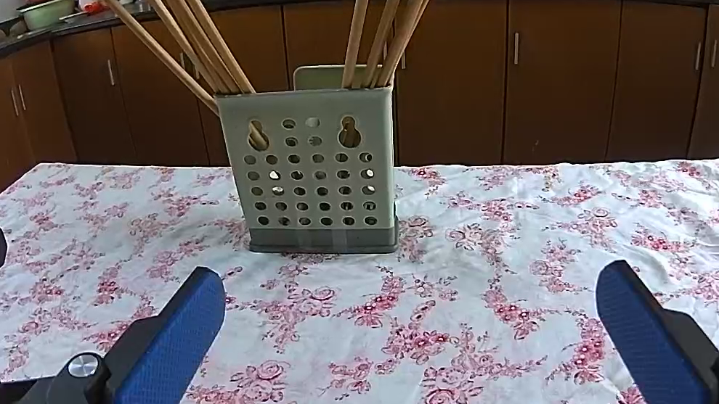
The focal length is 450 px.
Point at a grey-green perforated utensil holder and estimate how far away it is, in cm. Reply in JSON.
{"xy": [317, 190], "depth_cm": 33.4}
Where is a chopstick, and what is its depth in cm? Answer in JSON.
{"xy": [370, 72], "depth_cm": 29.3}
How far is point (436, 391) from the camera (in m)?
0.23
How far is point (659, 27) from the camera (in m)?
1.37
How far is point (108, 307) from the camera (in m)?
0.27
